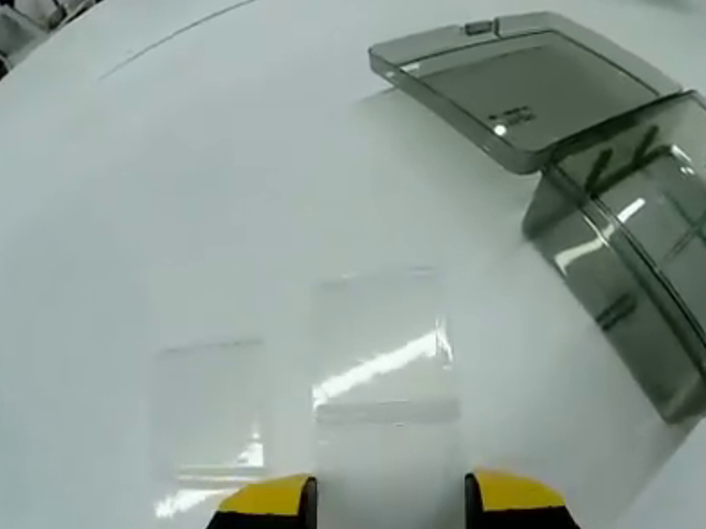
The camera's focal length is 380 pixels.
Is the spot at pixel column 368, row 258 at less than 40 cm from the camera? yes
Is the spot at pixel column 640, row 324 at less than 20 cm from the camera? yes
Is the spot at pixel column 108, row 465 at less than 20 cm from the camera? yes
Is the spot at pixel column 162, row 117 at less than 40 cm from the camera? yes
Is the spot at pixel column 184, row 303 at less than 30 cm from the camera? yes
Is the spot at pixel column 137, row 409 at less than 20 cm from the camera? yes
